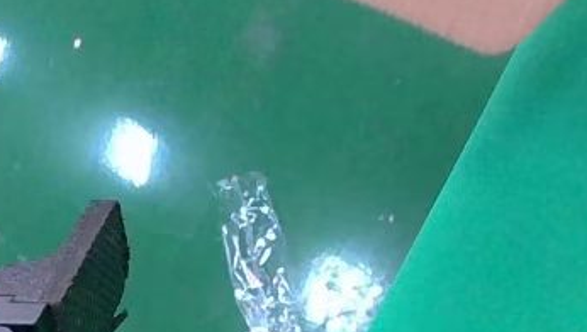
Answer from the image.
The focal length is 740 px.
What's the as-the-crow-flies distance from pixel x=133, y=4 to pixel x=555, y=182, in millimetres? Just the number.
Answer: 269
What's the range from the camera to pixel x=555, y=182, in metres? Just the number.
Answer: 0.257
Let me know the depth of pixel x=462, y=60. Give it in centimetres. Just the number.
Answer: 29.2
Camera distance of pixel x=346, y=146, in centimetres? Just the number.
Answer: 32.0
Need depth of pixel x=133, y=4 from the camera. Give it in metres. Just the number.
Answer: 0.427
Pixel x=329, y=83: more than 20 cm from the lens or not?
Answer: yes
